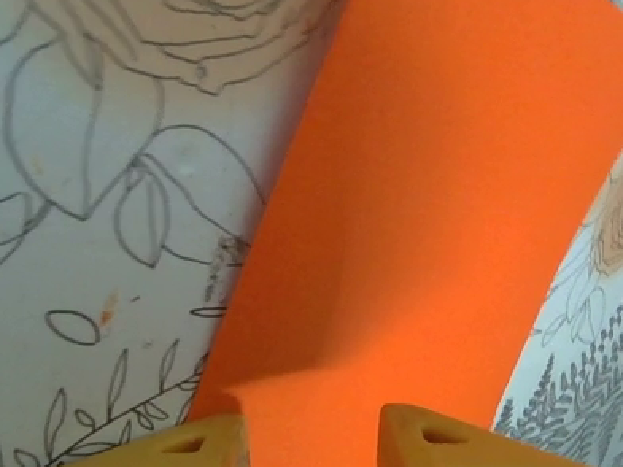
The surface at column 388, row 115 closer than the surface at column 533, row 334? (yes/no) Yes
is the surface at column 270, row 440 behind the surface at column 127, row 92 depth-wise
(yes/no) Yes
Is the distance from the camera to the surface at column 342, row 69 greater than the distance to the surface at column 469, row 307? (yes/no) No
